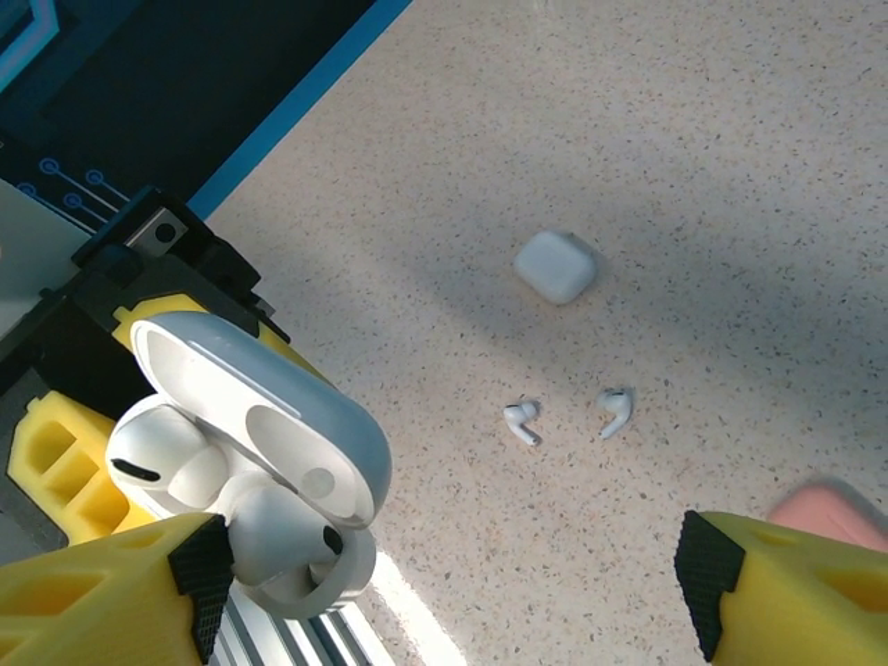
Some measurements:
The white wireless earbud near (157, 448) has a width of 15 millimetres.
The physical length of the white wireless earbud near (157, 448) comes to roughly 23 millimetres.
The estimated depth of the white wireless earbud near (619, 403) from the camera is 348 millimetres.
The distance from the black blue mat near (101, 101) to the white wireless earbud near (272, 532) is 663 millimetres.
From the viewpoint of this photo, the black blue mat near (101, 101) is 583 millimetres away.
